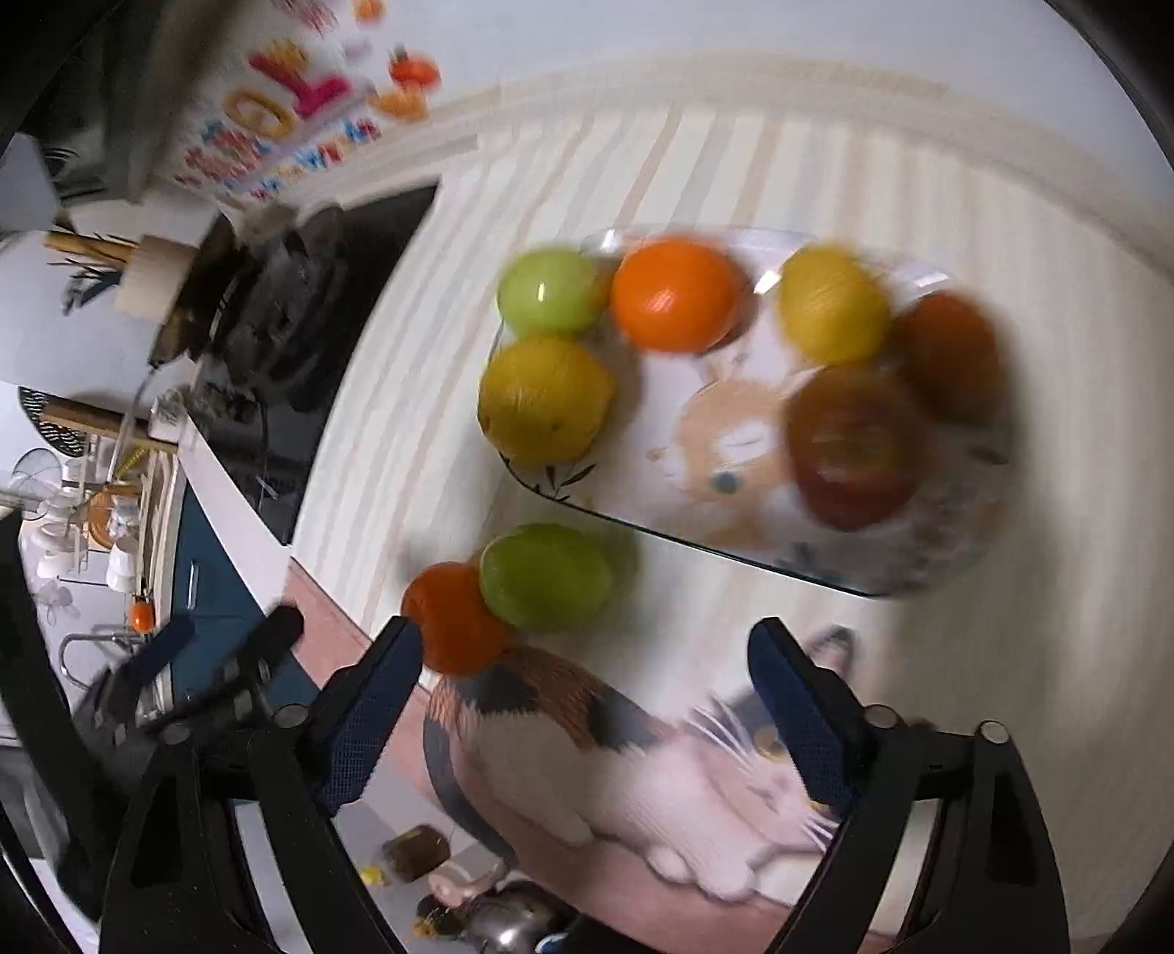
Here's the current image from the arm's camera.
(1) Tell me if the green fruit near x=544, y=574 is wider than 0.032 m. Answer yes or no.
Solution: Yes.
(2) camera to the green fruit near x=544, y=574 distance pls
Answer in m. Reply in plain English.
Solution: Estimated at 0.195 m.
